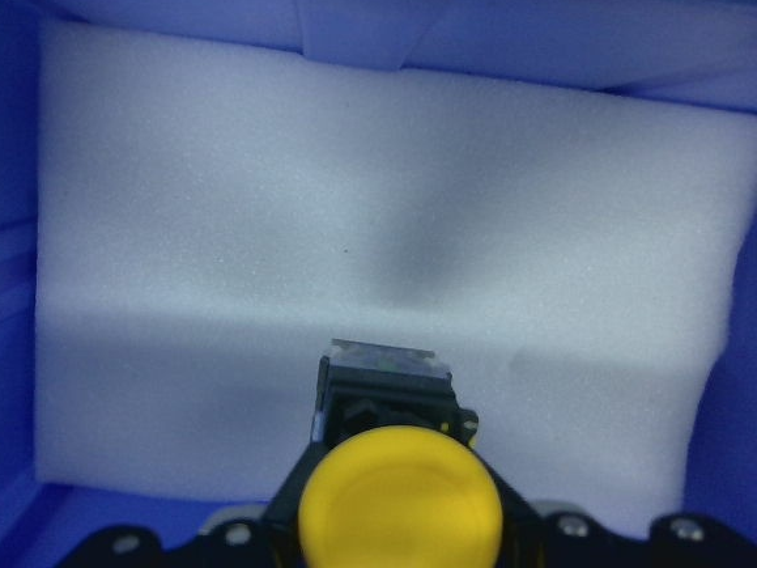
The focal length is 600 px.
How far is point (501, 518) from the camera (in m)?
0.113
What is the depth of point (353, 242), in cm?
22.7
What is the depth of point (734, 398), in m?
0.225
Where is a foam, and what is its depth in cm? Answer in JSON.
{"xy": [250, 207], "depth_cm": 22.4}
